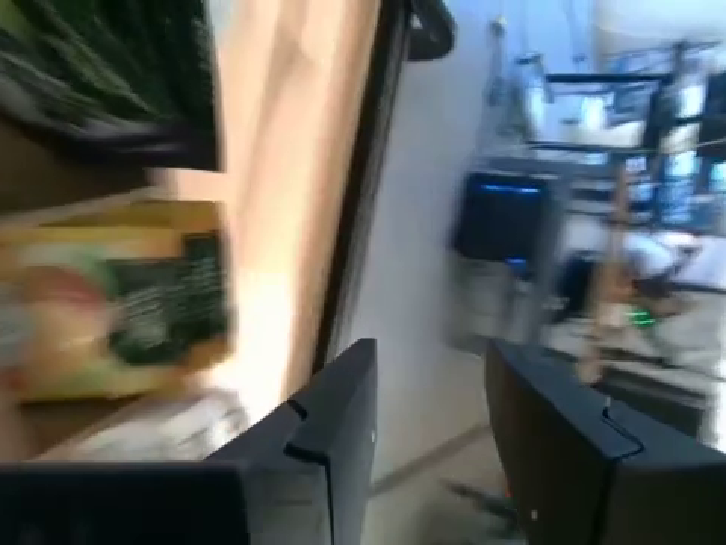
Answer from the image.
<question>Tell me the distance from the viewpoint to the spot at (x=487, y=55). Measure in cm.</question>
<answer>297.1</answer>
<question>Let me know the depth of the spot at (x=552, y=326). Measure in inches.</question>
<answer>125.5</answer>
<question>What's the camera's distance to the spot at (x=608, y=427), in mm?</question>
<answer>64</answer>
